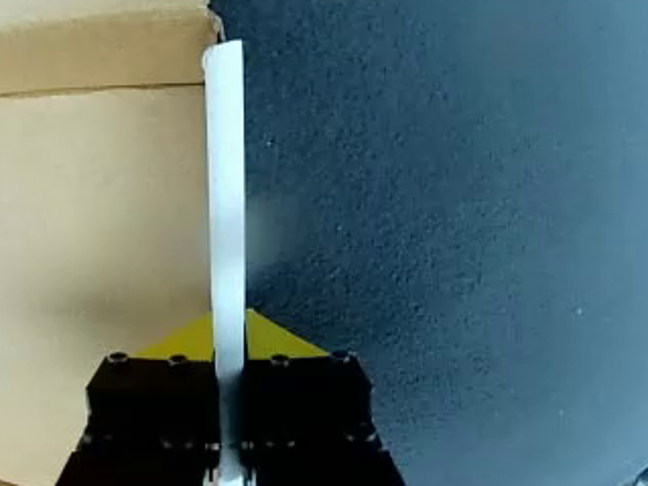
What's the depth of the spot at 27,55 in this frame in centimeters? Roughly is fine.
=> About 8 cm.
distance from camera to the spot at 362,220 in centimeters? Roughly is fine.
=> About 11 cm.
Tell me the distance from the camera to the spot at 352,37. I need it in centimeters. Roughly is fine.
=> About 10 cm.
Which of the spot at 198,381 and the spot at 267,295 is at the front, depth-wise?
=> The spot at 198,381.
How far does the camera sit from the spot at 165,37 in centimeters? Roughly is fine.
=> About 8 cm.
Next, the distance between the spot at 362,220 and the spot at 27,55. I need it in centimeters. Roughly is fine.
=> About 9 cm.
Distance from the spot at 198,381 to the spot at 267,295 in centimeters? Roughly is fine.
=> About 4 cm.
